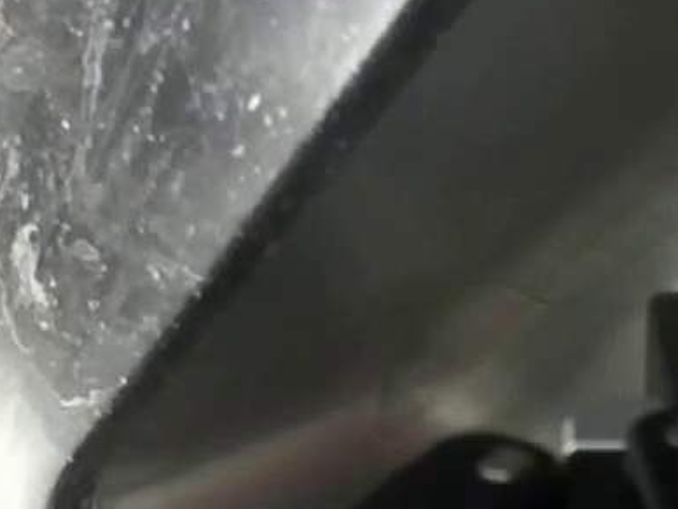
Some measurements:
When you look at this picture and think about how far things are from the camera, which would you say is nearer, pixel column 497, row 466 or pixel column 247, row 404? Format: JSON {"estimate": "pixel column 497, row 466"}
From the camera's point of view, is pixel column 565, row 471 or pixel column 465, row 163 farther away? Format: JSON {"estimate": "pixel column 465, row 163"}
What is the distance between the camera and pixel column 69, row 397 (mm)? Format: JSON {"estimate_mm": 275}
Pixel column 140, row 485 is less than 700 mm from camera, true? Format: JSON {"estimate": true}
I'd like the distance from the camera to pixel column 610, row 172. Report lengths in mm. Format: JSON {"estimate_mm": 280}
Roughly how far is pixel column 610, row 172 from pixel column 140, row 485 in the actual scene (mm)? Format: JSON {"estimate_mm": 128}
